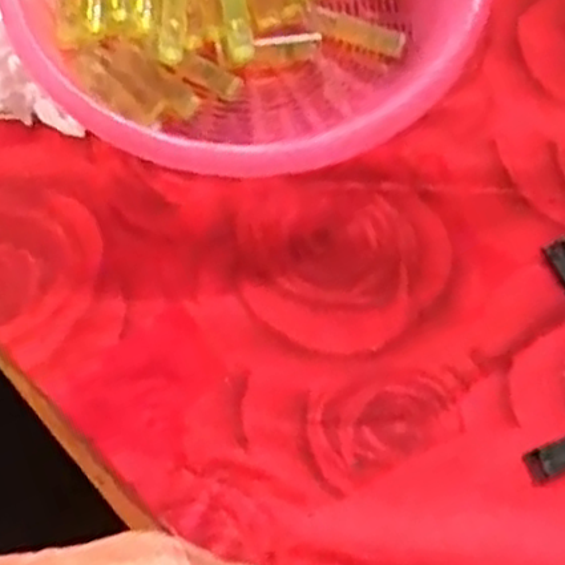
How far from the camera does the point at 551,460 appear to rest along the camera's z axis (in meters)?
0.313

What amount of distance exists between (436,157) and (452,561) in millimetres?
138

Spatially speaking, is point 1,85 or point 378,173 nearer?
point 1,85

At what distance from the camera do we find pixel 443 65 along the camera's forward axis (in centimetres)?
29.8

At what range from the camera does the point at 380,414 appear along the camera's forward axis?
0.314m

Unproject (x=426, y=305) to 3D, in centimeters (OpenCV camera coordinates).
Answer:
(5.1, 0.8, 32.4)

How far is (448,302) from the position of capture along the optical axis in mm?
325

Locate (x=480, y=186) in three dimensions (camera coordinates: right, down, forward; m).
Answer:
(0.073, -0.036, 0.334)

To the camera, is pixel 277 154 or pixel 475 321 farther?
pixel 475 321

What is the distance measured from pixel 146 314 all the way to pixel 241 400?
45 mm

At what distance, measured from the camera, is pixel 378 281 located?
12.75 inches

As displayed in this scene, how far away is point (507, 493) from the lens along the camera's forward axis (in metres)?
0.308

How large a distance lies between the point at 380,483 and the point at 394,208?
0.314ft

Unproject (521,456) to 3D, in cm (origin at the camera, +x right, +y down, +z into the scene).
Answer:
(7.9, 5.7, 31.3)

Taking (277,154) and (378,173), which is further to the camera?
(378,173)

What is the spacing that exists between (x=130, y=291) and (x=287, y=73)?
0.338 feet

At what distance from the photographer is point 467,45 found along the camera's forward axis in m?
0.299

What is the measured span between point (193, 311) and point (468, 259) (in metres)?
0.100

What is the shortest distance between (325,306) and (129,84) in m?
0.110

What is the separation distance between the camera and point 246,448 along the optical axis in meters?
0.305

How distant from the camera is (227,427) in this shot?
1.002 ft
